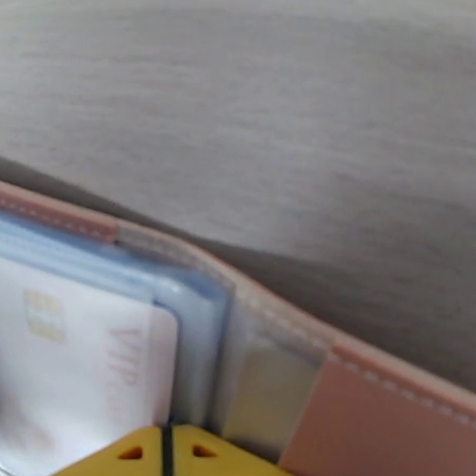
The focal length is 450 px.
Q1. Imagine the robot picked up the white card at [68, 359] and placed it at the card holder at [414, 458]. Would it have moved the object closer to the camera or farther from the camera?
A1. Closer.

Q2. In terms of horizontal position, is the card holder at [414, 458] to the right of the gripper?
A2. Yes.

Q3. Which way along the image's horizontal axis does the white card at [68, 359] need to go to meet the card holder at [414, 458]? Reply with left or right.
A3. Right.

